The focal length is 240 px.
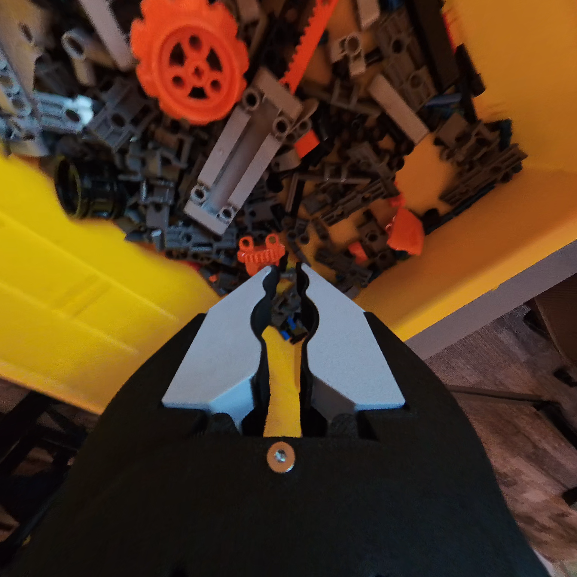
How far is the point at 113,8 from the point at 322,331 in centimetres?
13.3

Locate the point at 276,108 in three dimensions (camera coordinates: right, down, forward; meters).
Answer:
(-0.005, -0.080, 0.108)

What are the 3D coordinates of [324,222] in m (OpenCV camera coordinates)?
(0.022, -0.040, 0.148)

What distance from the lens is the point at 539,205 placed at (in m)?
0.118

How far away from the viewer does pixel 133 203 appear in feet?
0.443

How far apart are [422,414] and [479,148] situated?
138mm

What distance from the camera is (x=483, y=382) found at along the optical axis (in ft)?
4.310

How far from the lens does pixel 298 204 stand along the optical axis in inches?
5.67

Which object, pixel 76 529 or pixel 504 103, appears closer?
pixel 76 529

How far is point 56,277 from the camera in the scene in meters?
0.107

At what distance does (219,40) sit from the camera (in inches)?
3.27

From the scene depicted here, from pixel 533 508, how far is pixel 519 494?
396 mm

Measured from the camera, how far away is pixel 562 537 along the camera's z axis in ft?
8.455

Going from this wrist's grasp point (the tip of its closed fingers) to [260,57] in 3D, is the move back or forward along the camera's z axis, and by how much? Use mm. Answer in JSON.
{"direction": "back", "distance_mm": 50}

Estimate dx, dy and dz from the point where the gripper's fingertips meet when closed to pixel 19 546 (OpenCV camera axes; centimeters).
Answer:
(-93.4, 91.2, 69.0)

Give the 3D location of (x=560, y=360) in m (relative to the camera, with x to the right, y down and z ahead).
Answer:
(1.363, 0.362, 1.212)

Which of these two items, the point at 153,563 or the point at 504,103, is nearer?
the point at 153,563

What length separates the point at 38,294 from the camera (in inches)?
3.93

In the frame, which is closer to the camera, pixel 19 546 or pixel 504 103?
pixel 504 103

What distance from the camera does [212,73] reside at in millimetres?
91

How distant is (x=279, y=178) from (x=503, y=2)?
10.3 centimetres

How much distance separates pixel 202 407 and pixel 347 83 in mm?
146

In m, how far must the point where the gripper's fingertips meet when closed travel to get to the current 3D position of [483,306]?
0.164

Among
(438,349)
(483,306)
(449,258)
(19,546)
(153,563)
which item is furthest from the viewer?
(19,546)

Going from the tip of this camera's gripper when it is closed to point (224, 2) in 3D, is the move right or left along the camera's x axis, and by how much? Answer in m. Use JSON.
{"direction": "left", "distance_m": 0.022}

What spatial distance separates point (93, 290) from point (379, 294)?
0.162 m

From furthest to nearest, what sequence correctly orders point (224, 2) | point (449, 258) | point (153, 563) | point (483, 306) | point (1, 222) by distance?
point (483, 306)
point (449, 258)
point (1, 222)
point (224, 2)
point (153, 563)
